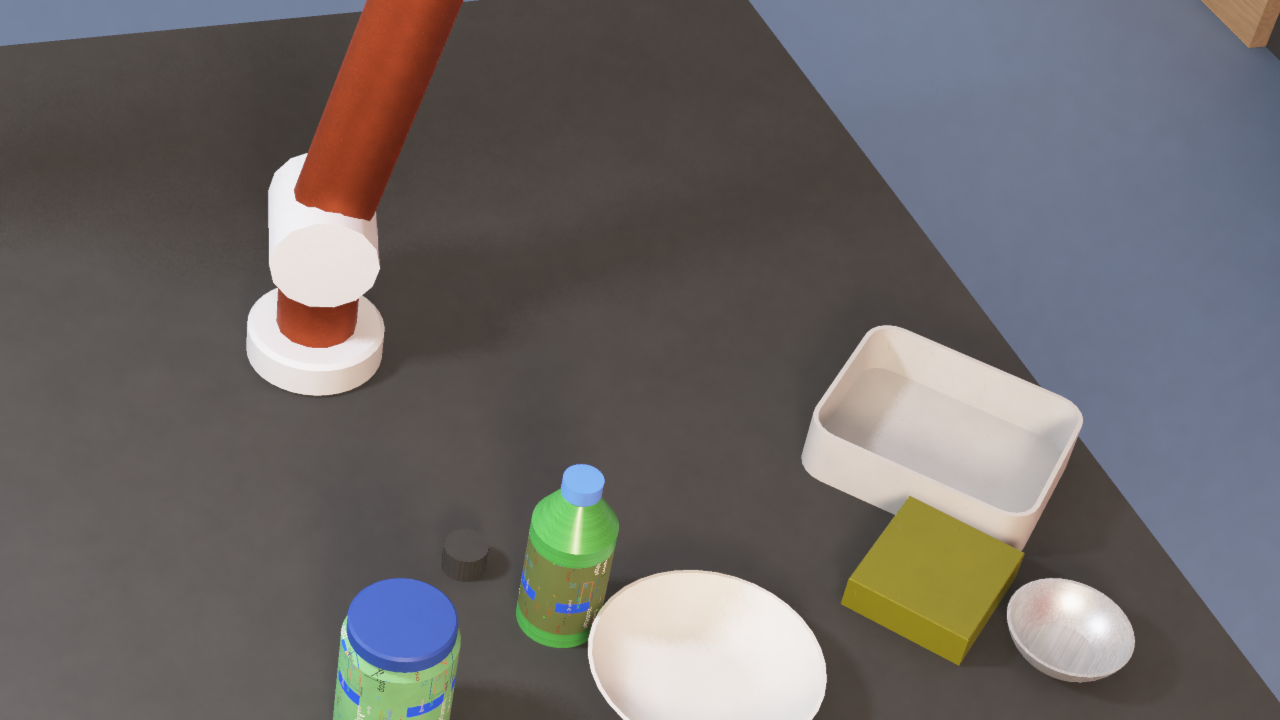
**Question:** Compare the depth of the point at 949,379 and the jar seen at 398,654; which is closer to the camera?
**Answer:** The jar seen at 398,654.

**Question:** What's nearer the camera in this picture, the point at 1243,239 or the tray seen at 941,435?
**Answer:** The tray seen at 941,435.

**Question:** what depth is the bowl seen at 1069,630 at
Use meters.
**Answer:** 1.75 m.

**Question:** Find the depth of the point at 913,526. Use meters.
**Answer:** 1.77 m.

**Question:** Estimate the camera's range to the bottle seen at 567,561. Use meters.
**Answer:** 1.60 m.

